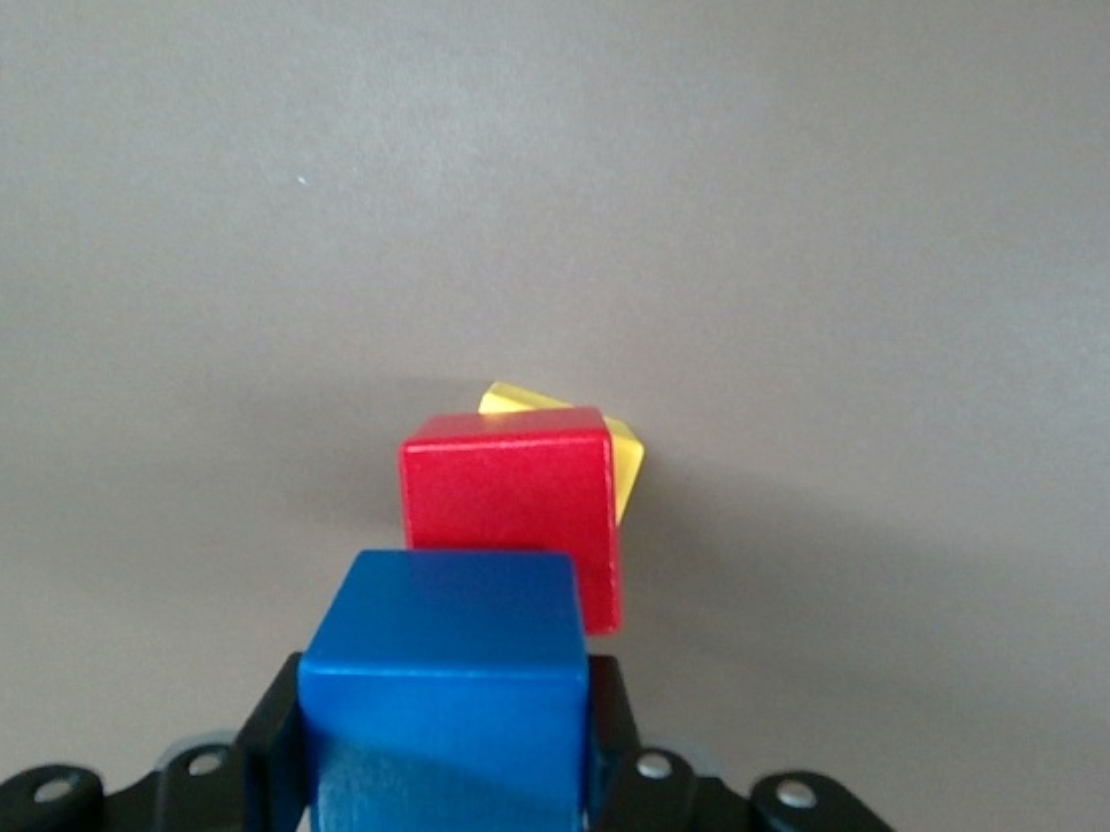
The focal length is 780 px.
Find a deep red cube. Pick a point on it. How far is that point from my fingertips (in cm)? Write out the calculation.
Where the fingertips would meet: at (458, 699), depth ≈ 16.4 cm
Deep red cube: at (507, 481), depth ≈ 18.2 cm
Forward = object depth - fingertip depth = 18.2 - 16.4 = 1.8 cm
Right of the fingertips ≈ 1.0 cm
Down from the fingertips ≈ -4.4 cm
Total distance = sqrt(forward^2 + right^2 + down^2) = sqrt(1.8^2 + 1.0^2 + (-4.4)^2) = 4.9 cm
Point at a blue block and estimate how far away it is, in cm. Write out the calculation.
Location: (445, 675)
Edge pixels: (307, 723), (584, 723)
Span in pixels = 584 - 307 = 277 px
Real span ≈ 4.7 cm
Depth = focal length * real span / span in pixels = 780 * 4.7 / 277 = 13.2 cm
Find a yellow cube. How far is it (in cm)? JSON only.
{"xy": [507, 396], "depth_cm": 23.6}
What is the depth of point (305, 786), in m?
0.138
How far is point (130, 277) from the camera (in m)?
0.276
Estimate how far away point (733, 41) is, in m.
0.257
